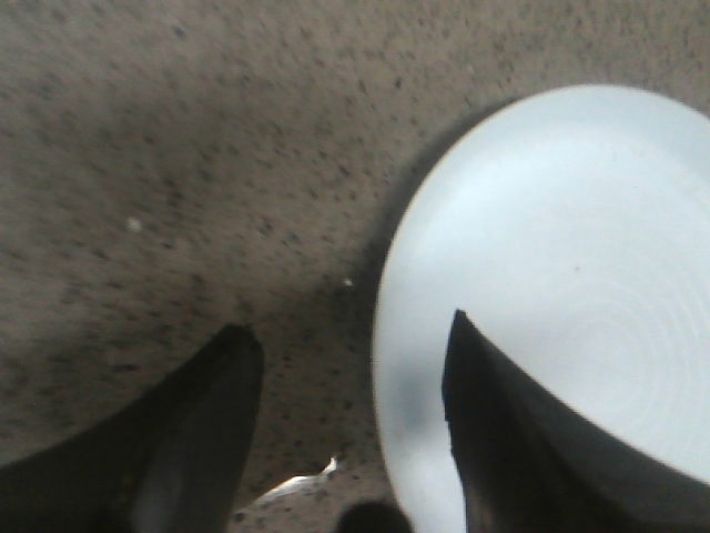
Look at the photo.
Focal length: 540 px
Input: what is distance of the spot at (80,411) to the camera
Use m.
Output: Approx. 0.143 m
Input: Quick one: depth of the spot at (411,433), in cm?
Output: Approx. 15.5 cm
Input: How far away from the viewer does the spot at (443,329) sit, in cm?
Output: Approx. 17.1 cm
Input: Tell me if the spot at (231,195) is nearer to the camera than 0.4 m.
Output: Yes
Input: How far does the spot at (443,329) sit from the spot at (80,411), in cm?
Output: Approx. 10.5 cm
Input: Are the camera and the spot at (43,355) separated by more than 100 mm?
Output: Yes
